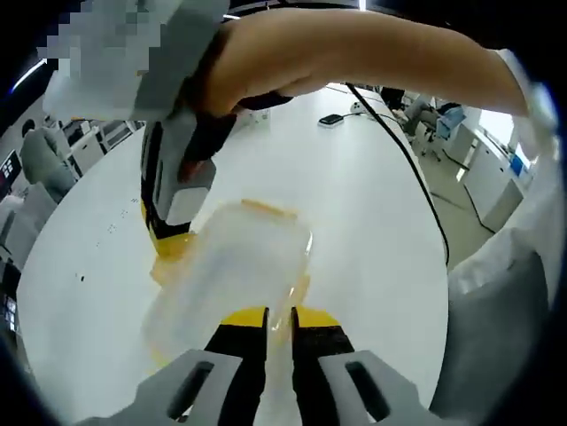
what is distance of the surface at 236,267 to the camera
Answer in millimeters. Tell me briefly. Somewhere near 227 mm.
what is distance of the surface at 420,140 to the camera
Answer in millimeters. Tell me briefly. Somewhere near 2143 mm.
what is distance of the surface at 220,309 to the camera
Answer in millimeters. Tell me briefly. Somewhere near 191 mm.
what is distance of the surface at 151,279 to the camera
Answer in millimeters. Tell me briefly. Somewhere near 209 mm.
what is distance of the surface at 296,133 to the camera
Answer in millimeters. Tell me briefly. Somewhere near 471 mm.
